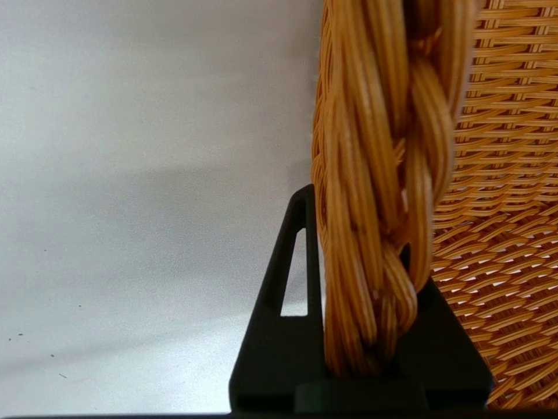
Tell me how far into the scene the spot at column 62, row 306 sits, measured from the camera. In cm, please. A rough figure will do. 16 cm
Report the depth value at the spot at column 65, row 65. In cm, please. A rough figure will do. 11 cm
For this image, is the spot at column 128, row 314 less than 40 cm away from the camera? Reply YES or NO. YES
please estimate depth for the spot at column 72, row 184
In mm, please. 134 mm
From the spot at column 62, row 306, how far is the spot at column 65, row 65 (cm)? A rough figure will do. 10 cm
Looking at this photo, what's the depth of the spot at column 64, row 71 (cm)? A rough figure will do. 11 cm
